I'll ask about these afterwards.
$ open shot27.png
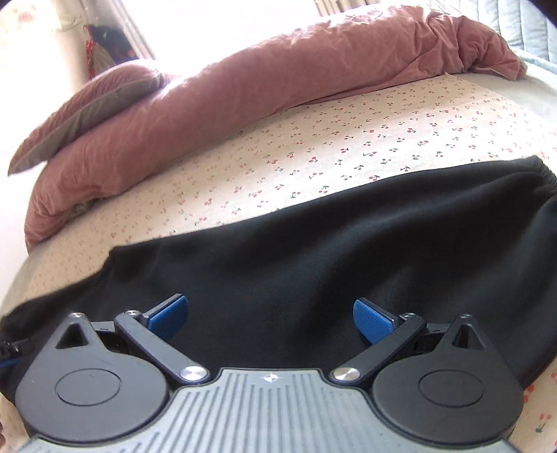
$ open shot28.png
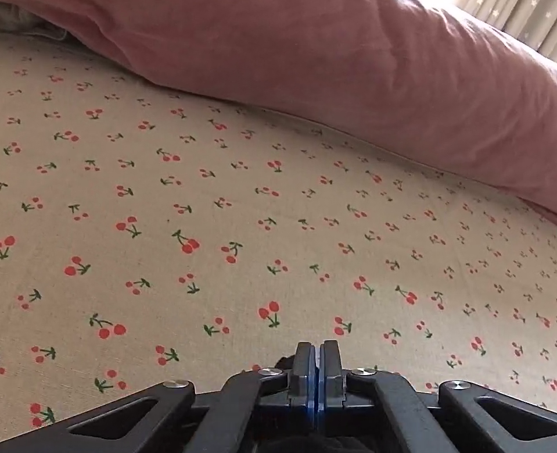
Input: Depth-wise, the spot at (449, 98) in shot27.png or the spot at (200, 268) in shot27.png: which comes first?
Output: spot at (200, 268) in shot27.png
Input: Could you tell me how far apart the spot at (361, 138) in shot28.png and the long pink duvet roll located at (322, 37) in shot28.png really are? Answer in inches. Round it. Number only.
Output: 5
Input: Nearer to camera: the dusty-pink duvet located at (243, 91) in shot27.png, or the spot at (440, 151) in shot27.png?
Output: spot at (440, 151) in shot27.png
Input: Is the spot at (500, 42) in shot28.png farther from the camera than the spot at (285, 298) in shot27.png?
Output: yes
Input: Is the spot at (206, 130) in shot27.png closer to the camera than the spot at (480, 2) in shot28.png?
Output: yes
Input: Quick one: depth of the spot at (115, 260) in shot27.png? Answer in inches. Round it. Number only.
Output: 11
